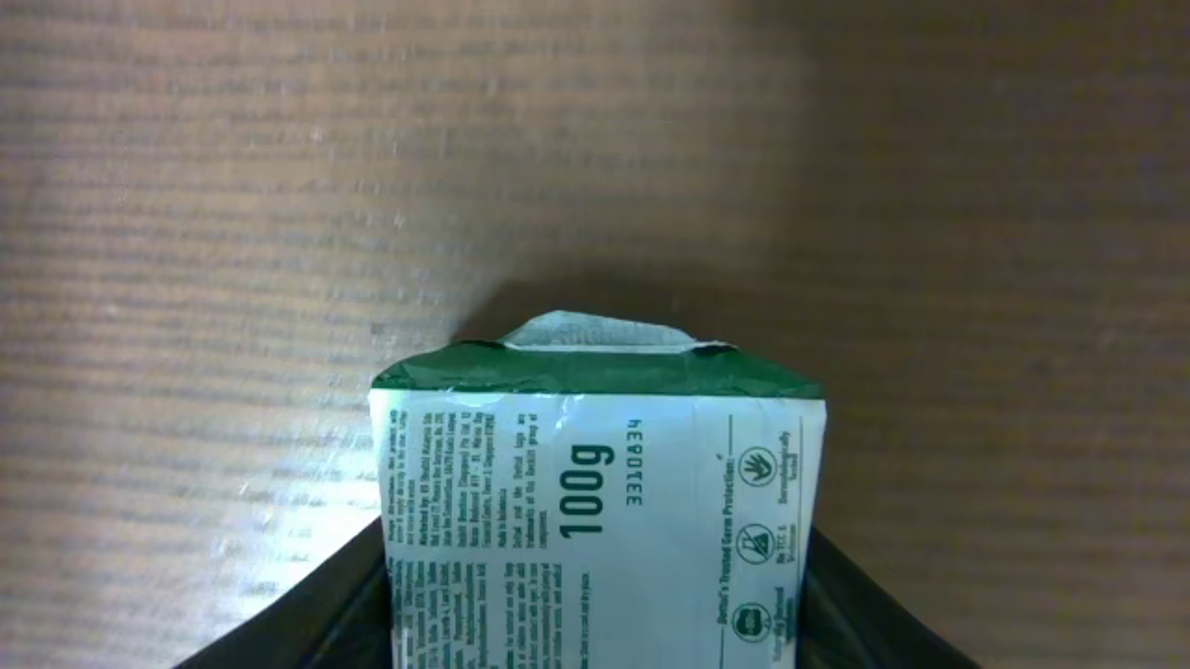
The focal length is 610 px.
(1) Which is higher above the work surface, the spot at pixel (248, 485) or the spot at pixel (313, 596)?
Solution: the spot at pixel (313, 596)
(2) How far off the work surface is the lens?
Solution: 98 mm
